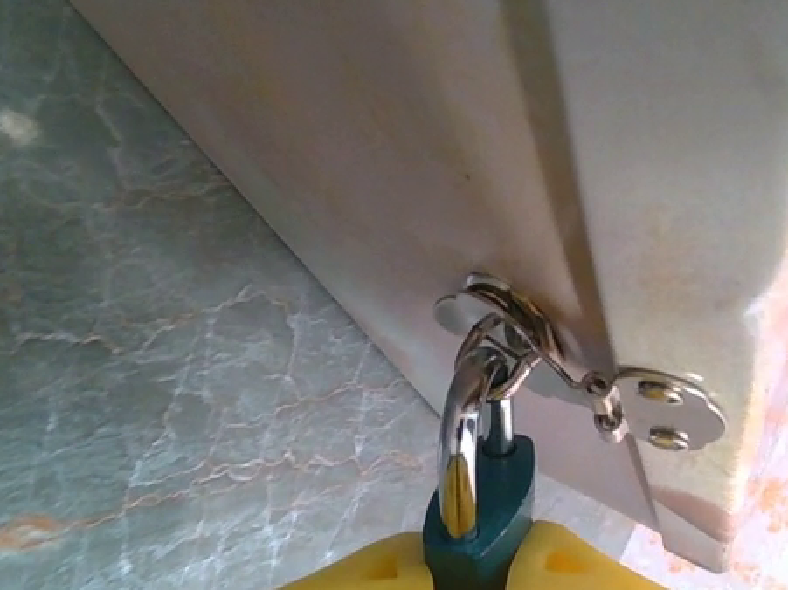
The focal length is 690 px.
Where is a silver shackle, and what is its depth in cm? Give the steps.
Position in the image: (477, 370)
Opposite edges: (472, 533), (477, 348)
Size in the image = sqrt((477 - 472)**2 + (533 - 348)**2) = 185 px
Physical size ~ 2.2 cm
Distance = focal length * physical size / size in the image = 690 * 2.2 / 185 = 8.2 cm
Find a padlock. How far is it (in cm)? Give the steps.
Position in the image: (481, 505)
Opposite edges: (427, 514), (529, 531)
Size in the image = sqrt((529 - 427)**2 + (531 - 514)**2) = 103 px
Physical size ~ 1.3 cm
Distance = focal length * physical size / size in the image = 690 * 1.3 / 103 = 8.7 cm
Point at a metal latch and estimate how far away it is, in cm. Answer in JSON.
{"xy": [668, 411], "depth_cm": 8.0}
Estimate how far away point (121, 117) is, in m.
0.09
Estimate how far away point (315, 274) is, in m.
0.13
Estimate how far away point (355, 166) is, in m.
0.08
